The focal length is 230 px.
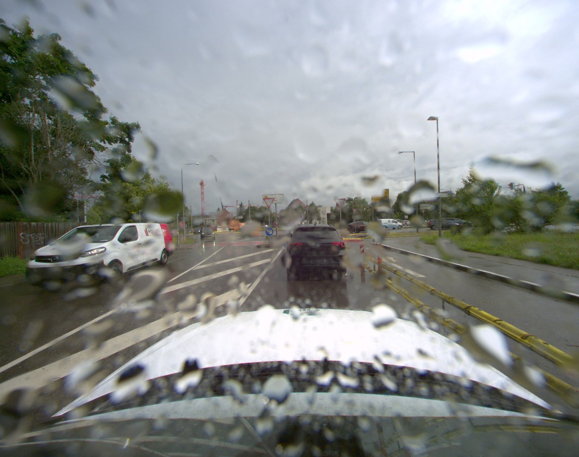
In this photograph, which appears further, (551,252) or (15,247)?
(15,247)

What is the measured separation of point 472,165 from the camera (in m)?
18.8

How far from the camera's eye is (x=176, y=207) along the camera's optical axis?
31.5m

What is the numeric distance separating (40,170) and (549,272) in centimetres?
1973

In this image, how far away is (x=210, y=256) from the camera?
487 inches

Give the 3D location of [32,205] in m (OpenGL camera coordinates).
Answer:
(-13.05, 1.18, -12.01)

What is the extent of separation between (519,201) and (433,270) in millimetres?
16202

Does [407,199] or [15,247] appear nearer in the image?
[15,247]

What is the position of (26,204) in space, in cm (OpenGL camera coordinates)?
(-1362, 127, -1225)

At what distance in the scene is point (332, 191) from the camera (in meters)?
15.5

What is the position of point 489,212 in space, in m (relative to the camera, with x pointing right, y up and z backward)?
(15.35, 1.21, -16.71)

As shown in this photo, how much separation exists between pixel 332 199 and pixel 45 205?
15928mm

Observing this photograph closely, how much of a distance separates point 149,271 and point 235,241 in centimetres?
1533

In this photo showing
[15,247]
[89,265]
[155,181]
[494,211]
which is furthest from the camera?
[155,181]

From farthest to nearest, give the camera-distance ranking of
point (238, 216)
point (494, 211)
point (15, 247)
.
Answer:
point (238, 216) → point (494, 211) → point (15, 247)

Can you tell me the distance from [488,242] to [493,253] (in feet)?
12.1

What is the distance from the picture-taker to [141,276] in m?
8.27

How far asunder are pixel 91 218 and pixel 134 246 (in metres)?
8.29

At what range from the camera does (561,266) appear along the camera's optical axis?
20.0 feet

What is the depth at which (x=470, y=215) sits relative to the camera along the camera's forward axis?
17666mm

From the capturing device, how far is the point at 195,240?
29621mm

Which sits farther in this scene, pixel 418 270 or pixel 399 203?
pixel 399 203

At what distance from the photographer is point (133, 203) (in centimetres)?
3310
